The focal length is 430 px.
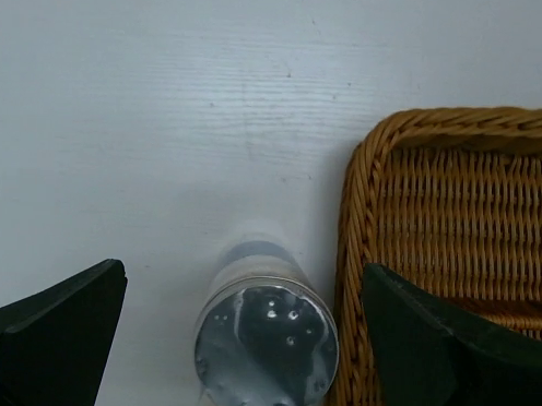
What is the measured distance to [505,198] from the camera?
313 mm

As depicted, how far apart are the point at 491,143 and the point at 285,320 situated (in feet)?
0.650

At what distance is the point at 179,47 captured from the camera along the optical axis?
0.987 feet

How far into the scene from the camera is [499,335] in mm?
83

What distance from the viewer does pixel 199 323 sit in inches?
6.47

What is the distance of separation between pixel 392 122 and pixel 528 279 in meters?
0.172

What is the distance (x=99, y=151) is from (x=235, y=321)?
0.635ft

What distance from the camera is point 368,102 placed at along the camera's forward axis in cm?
31.1

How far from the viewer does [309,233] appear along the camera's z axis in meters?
0.313

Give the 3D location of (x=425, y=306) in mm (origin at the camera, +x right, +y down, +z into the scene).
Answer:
(36, 24, 100)

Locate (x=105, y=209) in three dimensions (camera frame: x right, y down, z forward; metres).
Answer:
(-0.119, 0.004, 0.303)

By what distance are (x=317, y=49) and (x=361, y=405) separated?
26.3cm

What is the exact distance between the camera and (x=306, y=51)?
0.307 meters

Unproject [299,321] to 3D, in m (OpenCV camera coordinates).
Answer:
(0.011, 0.046, 0.164)

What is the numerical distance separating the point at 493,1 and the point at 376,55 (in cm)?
9.1

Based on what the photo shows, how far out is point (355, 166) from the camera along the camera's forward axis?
0.257m

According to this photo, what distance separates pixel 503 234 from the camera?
31.7 cm

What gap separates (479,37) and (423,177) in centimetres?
10.7
